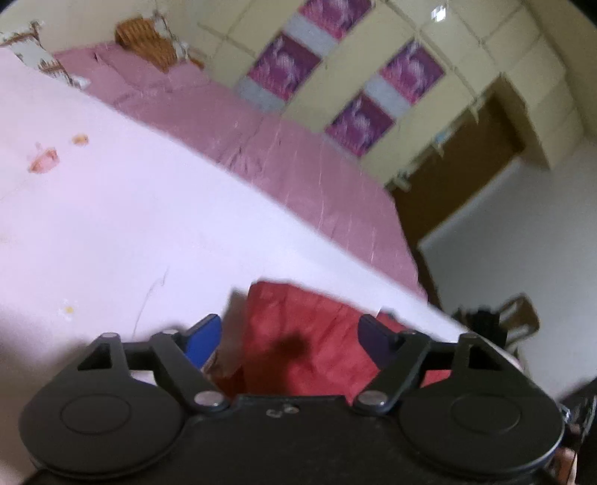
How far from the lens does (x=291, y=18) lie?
4.479ft

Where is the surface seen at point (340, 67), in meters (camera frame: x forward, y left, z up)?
(1.614, -0.339, 1.322)

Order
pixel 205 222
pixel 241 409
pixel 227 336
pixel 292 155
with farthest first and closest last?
1. pixel 292 155
2. pixel 205 222
3. pixel 227 336
4. pixel 241 409

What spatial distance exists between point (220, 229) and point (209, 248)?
2.5cm

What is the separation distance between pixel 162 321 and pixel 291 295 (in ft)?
0.258

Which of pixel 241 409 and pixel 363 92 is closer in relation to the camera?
pixel 241 409

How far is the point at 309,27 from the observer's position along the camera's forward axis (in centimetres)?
141.2

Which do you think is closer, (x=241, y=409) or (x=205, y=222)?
(x=241, y=409)

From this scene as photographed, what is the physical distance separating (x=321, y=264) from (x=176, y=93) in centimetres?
111.5

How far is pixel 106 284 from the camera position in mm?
131

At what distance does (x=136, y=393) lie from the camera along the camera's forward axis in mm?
59

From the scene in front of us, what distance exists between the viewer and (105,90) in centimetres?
64.5

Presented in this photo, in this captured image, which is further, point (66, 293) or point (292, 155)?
point (292, 155)

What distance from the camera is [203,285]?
0.582 feet

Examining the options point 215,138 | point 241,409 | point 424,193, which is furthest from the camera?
point 424,193

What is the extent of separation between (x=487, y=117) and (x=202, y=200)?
9.910 ft

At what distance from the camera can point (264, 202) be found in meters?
0.282

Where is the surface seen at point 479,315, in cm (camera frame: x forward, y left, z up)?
(179.3, -147.5, -47.0)

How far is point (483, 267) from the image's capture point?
2306 mm

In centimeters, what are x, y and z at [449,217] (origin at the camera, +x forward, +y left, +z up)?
(286.8, -184.6, 44.3)

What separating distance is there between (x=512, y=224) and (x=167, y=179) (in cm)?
306.2

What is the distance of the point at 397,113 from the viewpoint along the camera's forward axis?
5.965 ft

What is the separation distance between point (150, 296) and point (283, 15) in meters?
2.030
